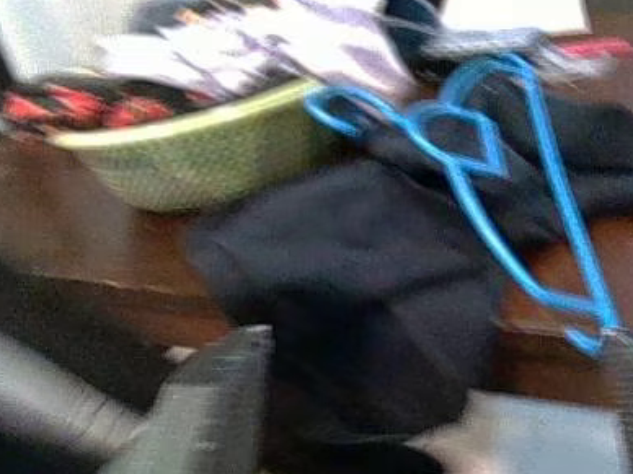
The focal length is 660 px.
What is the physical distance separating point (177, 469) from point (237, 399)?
0.055 feet

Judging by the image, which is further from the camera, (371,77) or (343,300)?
(371,77)

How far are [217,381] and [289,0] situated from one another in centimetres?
54.1

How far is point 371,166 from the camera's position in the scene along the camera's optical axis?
1.389ft

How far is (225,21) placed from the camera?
599 millimetres

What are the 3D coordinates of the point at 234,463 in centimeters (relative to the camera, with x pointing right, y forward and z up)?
(-1.1, 8.8, -3.0)

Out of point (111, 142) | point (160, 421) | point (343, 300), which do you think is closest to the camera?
point (160, 421)

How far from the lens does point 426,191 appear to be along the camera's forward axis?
388 mm

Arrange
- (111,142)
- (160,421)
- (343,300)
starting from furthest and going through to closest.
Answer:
(111,142) → (343,300) → (160,421)

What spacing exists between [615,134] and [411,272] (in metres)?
0.17

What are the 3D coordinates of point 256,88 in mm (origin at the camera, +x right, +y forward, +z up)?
(-47, 546, 119)

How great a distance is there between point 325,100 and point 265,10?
5.46 inches

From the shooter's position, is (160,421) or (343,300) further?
(343,300)

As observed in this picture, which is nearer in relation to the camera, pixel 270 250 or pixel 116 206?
pixel 270 250

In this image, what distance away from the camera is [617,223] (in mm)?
383

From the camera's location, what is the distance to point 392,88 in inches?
22.91

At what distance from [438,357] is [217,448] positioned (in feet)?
0.89

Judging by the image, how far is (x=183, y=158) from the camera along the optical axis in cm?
53.9

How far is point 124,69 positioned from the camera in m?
0.57

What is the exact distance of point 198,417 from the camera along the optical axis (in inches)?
3.30

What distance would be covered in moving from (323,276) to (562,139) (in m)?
0.18

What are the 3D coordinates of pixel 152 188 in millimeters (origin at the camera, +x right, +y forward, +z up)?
(-134, 565, 39)

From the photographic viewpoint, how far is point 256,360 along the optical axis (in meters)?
0.10
